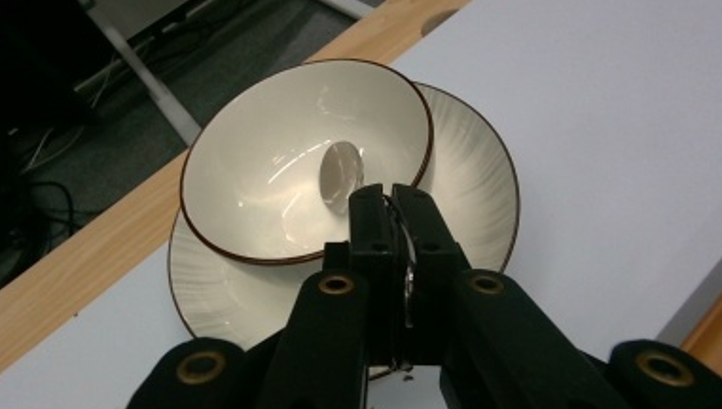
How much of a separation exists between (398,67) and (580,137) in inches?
5.25

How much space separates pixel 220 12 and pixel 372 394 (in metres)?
1.977

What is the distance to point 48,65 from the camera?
118.7 centimetres

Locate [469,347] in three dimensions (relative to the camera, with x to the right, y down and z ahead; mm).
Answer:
(18, 24, 69)

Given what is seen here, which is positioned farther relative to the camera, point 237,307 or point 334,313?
point 237,307

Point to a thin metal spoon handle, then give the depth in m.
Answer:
(408, 264), 0.084 m

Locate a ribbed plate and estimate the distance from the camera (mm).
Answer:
(478, 169), 209 mm

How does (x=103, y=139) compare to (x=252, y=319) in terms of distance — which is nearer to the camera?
(x=252, y=319)

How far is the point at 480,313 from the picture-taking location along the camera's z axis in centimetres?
6.7

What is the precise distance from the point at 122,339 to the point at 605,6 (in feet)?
1.232

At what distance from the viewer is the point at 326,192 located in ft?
0.688

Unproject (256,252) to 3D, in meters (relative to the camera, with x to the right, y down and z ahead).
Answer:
(-0.050, 0.023, 0.196)

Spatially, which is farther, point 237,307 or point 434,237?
point 237,307

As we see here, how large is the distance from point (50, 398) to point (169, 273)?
10.6 cm

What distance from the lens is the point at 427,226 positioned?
9.2cm

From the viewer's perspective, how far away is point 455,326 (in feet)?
0.248

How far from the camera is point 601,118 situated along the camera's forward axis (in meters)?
0.234

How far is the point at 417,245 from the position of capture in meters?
0.083

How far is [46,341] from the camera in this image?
0.795 ft
